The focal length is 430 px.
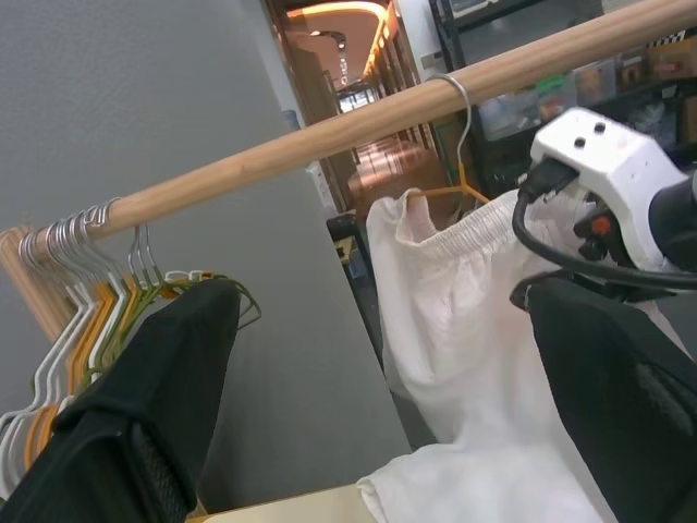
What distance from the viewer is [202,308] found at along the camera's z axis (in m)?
0.081

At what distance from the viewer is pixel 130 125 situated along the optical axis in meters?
0.526

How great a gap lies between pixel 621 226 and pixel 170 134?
52.6 cm

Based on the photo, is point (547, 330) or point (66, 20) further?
point (66, 20)

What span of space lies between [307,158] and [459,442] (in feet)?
0.900

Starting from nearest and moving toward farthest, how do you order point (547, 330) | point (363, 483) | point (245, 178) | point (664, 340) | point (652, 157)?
point (664, 340)
point (547, 330)
point (652, 157)
point (245, 178)
point (363, 483)

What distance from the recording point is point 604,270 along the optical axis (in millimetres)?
207

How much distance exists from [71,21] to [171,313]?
58.4 cm

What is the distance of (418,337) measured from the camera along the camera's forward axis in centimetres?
39.0

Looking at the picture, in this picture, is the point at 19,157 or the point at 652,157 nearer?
the point at 652,157

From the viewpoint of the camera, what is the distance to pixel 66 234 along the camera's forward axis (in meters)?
0.351

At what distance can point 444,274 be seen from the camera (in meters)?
0.360

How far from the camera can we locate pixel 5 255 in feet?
1.183

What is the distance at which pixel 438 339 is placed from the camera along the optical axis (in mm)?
373

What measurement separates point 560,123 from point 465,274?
5.94 inches

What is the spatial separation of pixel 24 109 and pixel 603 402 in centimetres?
58.2

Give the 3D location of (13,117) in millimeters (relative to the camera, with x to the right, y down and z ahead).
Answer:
(-355, -158, 449)

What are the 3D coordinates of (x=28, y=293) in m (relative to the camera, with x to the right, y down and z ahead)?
(-0.281, 0.025, 0.372)

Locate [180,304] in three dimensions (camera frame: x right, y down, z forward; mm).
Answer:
(-32, 8, 82)

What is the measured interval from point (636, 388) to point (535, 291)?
3.5 cm

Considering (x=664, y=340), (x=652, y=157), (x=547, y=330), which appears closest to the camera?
(x=664, y=340)

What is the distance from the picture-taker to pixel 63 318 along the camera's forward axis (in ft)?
1.274

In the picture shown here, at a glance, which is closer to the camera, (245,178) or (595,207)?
(595,207)
